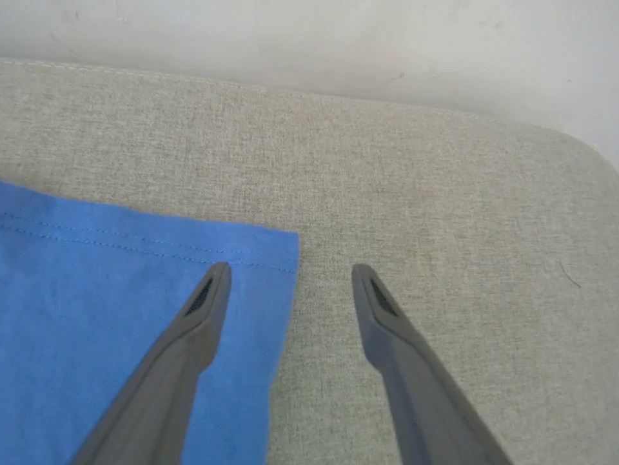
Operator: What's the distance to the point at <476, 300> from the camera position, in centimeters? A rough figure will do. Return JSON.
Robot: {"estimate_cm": 17}
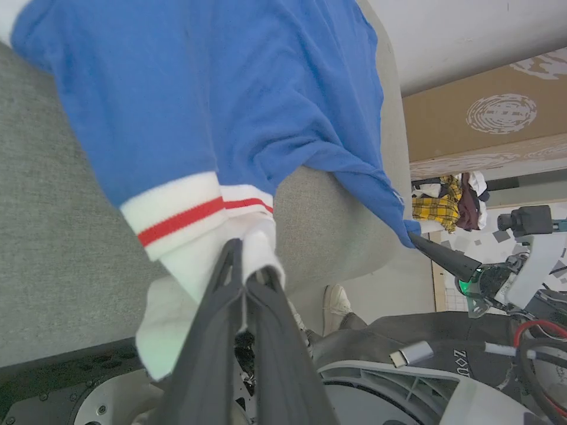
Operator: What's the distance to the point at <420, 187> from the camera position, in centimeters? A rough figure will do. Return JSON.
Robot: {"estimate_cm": 142}
